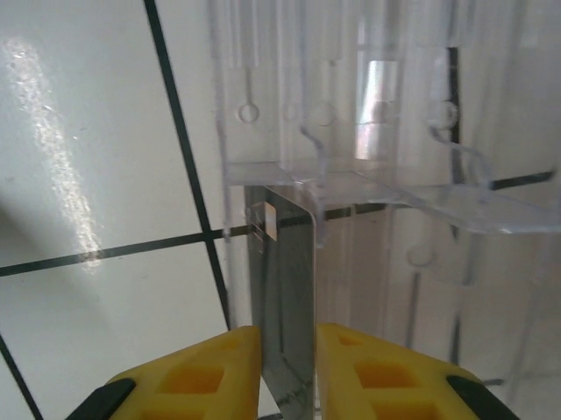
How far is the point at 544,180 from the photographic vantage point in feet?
0.448

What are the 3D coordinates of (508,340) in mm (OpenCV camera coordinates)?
(107, 60, 161)

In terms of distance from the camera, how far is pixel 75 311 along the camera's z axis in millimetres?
147

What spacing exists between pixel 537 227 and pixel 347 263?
0.255ft

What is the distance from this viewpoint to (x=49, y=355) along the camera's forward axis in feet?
0.504

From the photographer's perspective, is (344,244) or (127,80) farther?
(344,244)

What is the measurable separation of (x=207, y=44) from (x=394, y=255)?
0.355 feet

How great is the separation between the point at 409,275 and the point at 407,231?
0.020 meters

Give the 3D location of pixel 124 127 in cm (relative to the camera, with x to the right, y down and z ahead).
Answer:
(-5.6, -3.1, 12.5)

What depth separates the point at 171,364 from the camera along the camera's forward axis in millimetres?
69

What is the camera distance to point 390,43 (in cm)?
11.9

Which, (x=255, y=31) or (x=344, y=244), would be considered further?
(x=344, y=244)

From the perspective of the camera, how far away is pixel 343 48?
119mm

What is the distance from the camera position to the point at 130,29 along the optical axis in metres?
0.115

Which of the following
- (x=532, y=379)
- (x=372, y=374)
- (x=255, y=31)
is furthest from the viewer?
(x=532, y=379)

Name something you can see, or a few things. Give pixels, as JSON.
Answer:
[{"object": "clear plastic tray", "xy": [394, 131]}, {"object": "dark grey credit card", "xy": [286, 279]}]

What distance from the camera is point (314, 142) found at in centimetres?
12.9

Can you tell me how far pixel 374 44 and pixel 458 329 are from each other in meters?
0.128
